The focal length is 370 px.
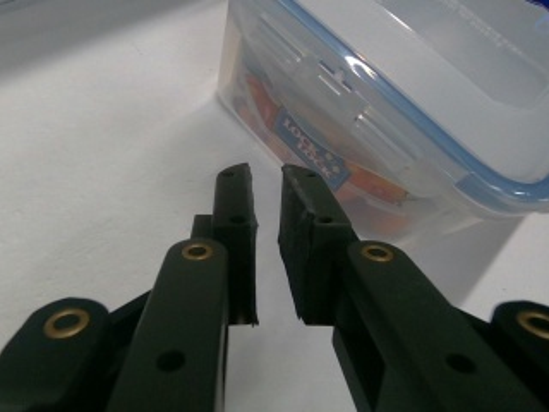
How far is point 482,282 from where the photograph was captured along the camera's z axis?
164 millimetres

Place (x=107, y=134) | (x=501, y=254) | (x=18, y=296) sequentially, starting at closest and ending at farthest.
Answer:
(x=18, y=296) < (x=107, y=134) < (x=501, y=254)

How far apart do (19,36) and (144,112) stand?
6.9 cm

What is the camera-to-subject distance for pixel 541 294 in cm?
16.9

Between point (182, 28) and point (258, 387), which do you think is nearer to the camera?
point (258, 387)

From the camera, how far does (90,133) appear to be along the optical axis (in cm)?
14.6

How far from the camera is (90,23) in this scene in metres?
0.172

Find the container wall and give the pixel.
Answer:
(323, 146)

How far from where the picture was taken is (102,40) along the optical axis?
0.169 meters

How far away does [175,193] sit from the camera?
14.5cm

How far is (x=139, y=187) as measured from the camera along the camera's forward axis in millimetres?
142

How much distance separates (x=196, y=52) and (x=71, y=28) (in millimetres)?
60

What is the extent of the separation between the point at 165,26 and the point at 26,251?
12.7 centimetres

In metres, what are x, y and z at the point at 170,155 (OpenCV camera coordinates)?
(-0.043, -0.021, 0.151)

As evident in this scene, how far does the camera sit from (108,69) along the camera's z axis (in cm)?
16.3

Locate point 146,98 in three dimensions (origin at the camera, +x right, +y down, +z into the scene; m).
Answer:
(-0.057, -0.048, 0.161)

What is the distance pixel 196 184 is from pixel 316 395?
0.088 m
